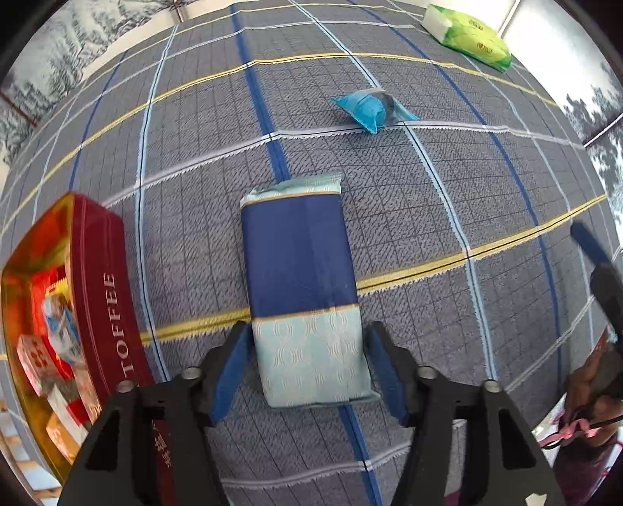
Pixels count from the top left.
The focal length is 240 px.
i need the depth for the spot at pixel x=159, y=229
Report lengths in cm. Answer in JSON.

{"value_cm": 13.6}

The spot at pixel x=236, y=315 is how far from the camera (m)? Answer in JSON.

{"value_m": 0.127}

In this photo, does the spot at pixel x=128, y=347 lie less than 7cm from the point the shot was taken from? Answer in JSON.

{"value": false}

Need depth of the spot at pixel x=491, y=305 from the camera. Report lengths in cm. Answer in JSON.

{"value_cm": 13.0}

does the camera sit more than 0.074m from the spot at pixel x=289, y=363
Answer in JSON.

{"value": true}

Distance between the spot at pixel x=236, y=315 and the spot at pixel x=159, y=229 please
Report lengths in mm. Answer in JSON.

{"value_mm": 79}

